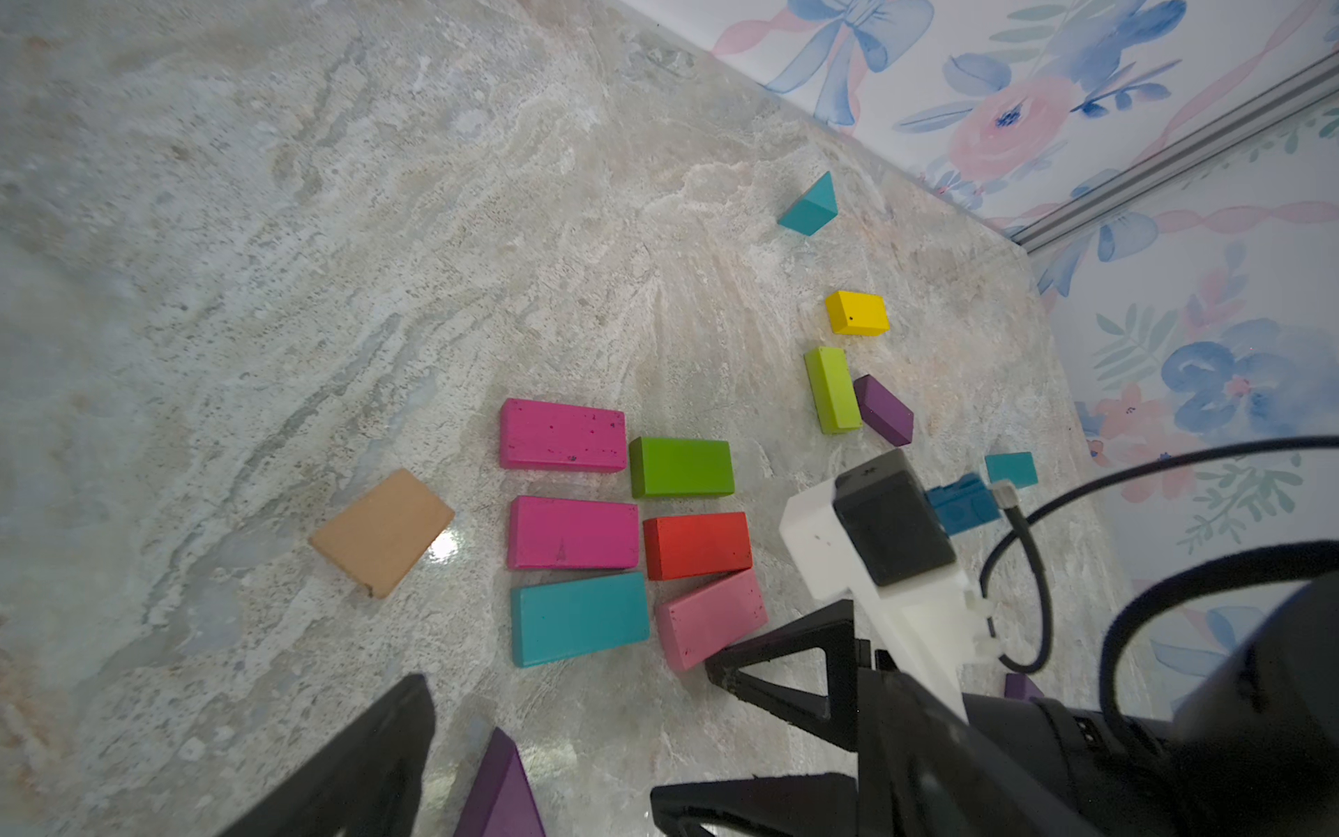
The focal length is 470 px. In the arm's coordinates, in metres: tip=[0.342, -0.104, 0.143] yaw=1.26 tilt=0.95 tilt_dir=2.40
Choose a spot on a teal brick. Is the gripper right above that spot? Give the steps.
Teal brick: pixel (574, 617)
Spot straight below the gripper: (511, 653)
Offset right in the picture ≈ 0.024 m
Offset up in the picture ≈ 0.012 m
Picture right, in the arm's axes = (cos(yaw), sin(yaw)) = (cos(1.26), sin(1.26)) = (0.306, 0.952)
Picture up, in the arm's axes = (-sin(yaw), cos(yaw)) = (-0.952, 0.306)
Move = offset right × picture right + offset up × picture up = 0.024 × (0.306, 0.952) + 0.012 × (-0.952, 0.306) = (-0.004, 0.027) m
Target = tip + move = (0.342, -0.104) + (-0.004, 0.027) = (0.338, -0.077) m
Length of the move = √((-0.004)² + 0.027²) = 0.027 m
Lined up (within 0.02 m)? 0.027 ≥ 0.02, so no
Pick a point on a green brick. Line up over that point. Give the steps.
Green brick: pixel (676, 466)
Spot straight below the gripper: (511, 653)
Offset right in the picture ≈ 0.077 m
Offset up in the picture ≈ 0.084 m
Picture right, in the arm's axes = (cos(yaw), sin(yaw)) = (cos(1.26), sin(1.26)) = (0.306, 0.952)
Picture up, in the arm's axes = (-sin(yaw), cos(yaw)) = (-0.952, 0.306)
Move = offset right × picture right + offset up × picture up = 0.077 × (0.306, 0.952) + 0.084 × (-0.952, 0.306) = (-0.056, 0.099) m
Target = tip + move = (0.342, -0.104) + (-0.056, 0.099) = (0.286, -0.005) m
Length of the move = √((-0.056)² + 0.099²) = 0.114 m
Lined up before moving (within 0.02 m)? 0.114 ≥ 0.02, so no
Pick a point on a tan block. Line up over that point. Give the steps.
Tan block: pixel (379, 536)
Spot straight below the gripper: (511, 653)
Offset right in the picture ≈ -0.055 m
Offset up in the picture ≈ 0.038 m
Picture right, in the arm's axes = (cos(yaw), sin(yaw)) = (cos(1.26), sin(1.26)) = (0.306, 0.952)
Picture up, in the arm's axes = (-sin(yaw), cos(yaw)) = (-0.952, 0.306)
Move = offset right × picture right + offset up × picture up = -0.055 × (0.306, 0.952) + 0.038 × (-0.952, 0.306) = (-0.053, -0.041) m
Target = tip + move = (0.342, -0.104) + (-0.053, -0.041) = (0.289, -0.145) m
Length of the move = √((-0.053)² + (-0.041)²) = 0.067 m
Lined up before moving (within 0.02 m)? 0.067 ≥ 0.02, so no
